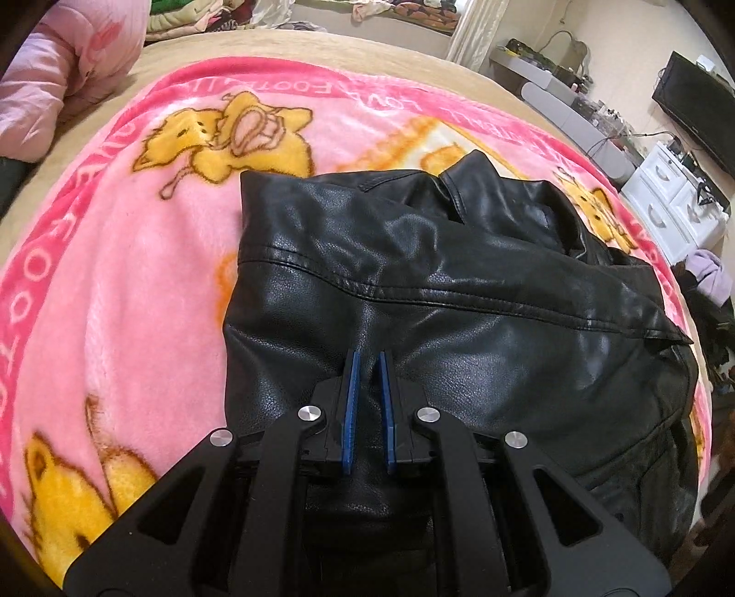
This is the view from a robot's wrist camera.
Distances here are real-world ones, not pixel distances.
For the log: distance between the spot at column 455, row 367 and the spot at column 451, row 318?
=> About 2.4 centimetres.
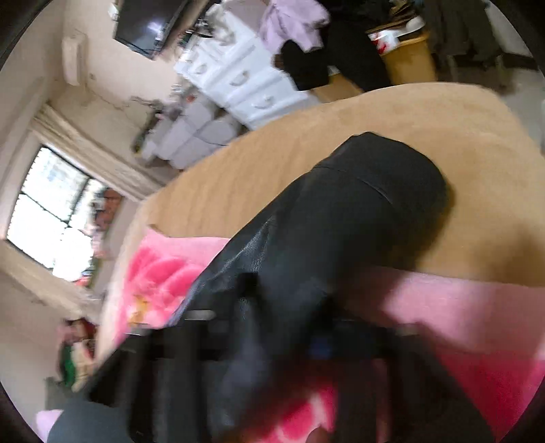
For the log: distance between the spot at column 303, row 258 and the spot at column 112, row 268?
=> About 296.4 centimetres.
